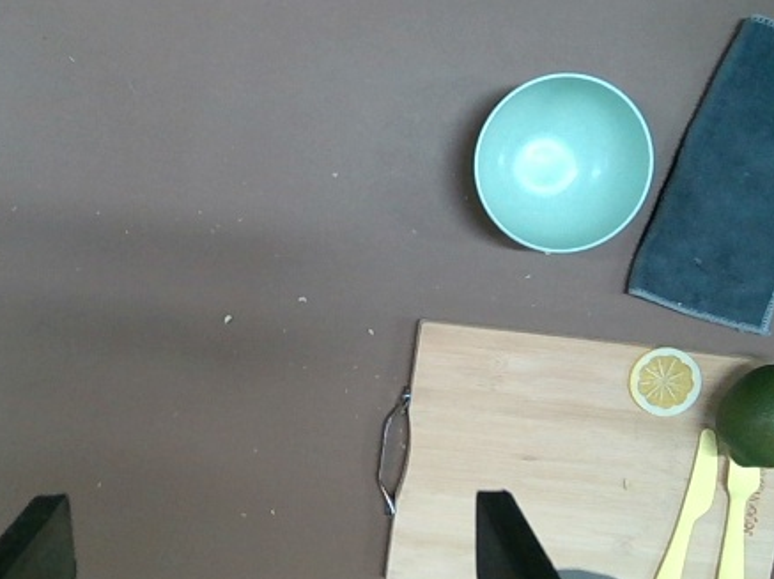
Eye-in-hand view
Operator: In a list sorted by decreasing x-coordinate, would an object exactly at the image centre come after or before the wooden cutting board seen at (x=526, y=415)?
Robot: After
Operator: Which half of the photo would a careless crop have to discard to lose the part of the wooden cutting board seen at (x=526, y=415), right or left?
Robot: Right
